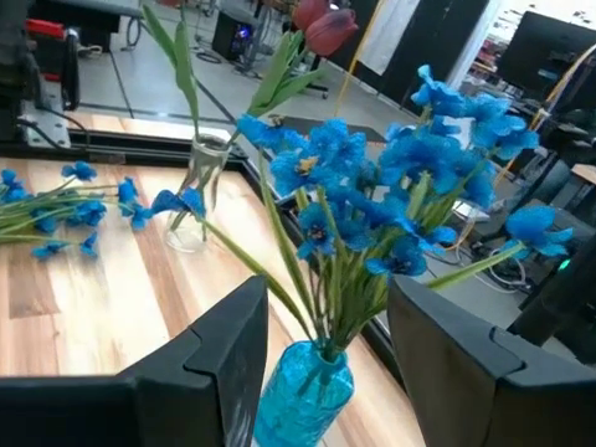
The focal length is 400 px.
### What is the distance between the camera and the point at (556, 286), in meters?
The distance from the camera to the point at (556, 286) is 1.701 m.

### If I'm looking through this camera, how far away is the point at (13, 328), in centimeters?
The point at (13, 328) sits 34.6 cm from the camera.

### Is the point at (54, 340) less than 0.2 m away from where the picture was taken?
no

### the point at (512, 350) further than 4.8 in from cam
no

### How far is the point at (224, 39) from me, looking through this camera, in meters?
Measured from the camera, the point at (224, 39) is 5.254 m away.

